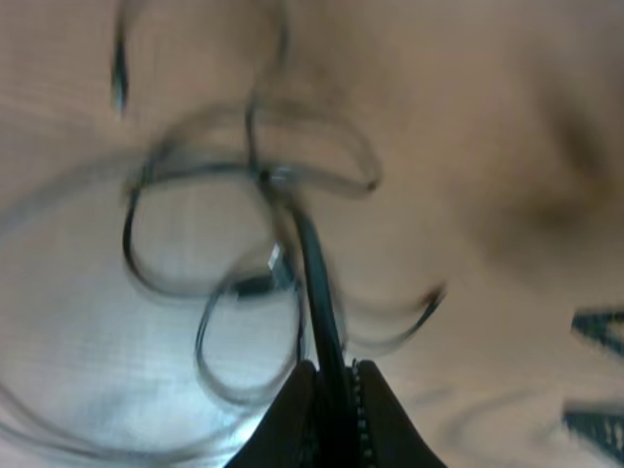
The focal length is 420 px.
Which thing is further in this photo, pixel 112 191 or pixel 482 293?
pixel 482 293

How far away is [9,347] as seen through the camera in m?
0.323

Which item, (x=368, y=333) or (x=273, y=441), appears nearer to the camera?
(x=273, y=441)

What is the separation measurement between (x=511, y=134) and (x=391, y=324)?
21.5 centimetres

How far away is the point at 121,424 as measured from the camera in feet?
1.102

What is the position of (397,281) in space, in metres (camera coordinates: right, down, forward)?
(0.076, 0.042, 0.374)

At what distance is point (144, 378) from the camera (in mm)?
339

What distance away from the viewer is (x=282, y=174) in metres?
0.357

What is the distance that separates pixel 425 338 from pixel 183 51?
320mm

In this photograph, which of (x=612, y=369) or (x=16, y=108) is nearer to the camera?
(x=16, y=108)

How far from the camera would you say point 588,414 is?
0.702 feet

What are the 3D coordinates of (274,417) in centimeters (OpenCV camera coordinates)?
(-0.6, 2.9, 6.6)

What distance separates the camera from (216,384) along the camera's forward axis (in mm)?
348

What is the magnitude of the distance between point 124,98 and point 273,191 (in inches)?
5.35

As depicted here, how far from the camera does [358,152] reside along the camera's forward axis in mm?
369

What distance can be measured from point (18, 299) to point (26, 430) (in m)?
0.098

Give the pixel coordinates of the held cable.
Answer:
(313, 281)

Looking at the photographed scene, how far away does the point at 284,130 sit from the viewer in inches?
14.09
